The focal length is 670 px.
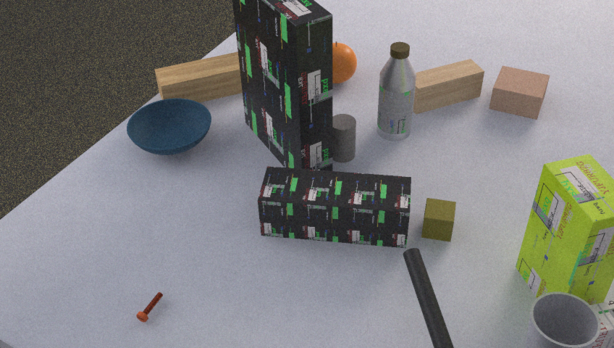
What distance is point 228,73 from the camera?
1.205 metres

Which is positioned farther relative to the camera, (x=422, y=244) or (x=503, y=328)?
(x=422, y=244)

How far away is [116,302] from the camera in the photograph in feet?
2.918

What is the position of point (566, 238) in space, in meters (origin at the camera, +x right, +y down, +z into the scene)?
(0.300, 0.075, 0.778)

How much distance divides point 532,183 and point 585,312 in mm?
327

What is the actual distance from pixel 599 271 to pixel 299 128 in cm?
43.6

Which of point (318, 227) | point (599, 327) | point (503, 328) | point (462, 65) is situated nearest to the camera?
point (599, 327)

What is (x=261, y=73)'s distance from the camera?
102.1 centimetres

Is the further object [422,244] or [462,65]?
[462,65]

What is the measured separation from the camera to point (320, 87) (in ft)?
3.087

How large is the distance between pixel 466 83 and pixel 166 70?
533mm

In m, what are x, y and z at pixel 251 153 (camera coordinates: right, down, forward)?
(-0.092, -0.034, 1.112)

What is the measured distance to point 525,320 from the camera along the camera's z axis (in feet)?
2.793

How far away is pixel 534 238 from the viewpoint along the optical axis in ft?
2.787

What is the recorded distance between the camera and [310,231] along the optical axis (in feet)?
3.121

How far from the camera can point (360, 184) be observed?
94.3 centimetres

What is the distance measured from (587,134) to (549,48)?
0.274 meters

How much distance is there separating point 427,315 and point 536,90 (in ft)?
1.739

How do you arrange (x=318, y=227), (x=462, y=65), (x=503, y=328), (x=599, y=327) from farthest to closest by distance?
1. (x=462, y=65)
2. (x=318, y=227)
3. (x=503, y=328)
4. (x=599, y=327)

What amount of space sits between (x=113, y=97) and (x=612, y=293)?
7.715ft

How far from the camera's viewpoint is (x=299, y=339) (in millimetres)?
839

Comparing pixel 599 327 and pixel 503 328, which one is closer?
pixel 599 327

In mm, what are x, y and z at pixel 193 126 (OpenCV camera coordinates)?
(-195, -82, 1158)
